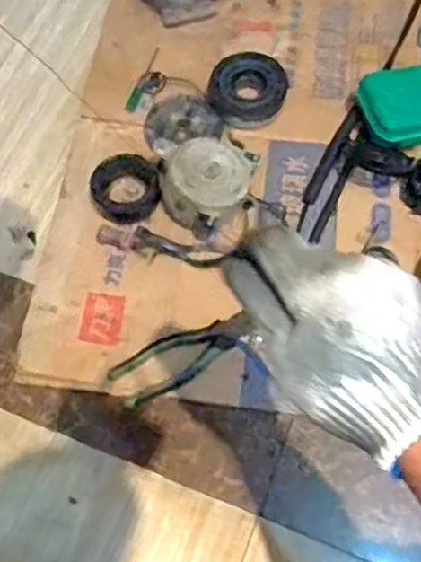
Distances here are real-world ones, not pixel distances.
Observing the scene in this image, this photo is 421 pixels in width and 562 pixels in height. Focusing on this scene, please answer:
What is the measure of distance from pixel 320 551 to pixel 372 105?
1.748ft

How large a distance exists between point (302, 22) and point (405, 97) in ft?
0.781

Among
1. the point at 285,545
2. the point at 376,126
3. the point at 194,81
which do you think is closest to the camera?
the point at 285,545

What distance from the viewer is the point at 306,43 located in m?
1.013

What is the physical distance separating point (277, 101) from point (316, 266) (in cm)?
66.0

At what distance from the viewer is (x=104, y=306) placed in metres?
0.856

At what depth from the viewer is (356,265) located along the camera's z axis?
1.093ft

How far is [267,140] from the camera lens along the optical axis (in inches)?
37.26

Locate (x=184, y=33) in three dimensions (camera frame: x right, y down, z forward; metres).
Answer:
(-0.038, -0.363, 1.022)

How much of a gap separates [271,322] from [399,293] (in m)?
0.063

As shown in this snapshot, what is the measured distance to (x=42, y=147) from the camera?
96.2 cm

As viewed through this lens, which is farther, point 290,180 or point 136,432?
point 290,180

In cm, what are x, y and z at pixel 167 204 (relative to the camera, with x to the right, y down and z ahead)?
(-5.4, -9.6, 87.9)

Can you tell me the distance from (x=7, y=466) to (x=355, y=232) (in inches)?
19.38

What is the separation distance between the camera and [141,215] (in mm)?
889

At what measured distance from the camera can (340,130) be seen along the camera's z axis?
0.942 meters

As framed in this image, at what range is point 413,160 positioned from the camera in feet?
2.891

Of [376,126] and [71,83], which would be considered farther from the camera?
[71,83]

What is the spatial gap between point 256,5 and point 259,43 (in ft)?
0.255

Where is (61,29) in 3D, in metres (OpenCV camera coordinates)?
(-0.223, -0.377, 1.042)

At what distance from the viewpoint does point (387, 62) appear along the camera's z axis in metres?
0.995

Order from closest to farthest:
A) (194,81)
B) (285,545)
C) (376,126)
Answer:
(285,545) < (376,126) < (194,81)

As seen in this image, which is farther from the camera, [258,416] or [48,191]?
[48,191]
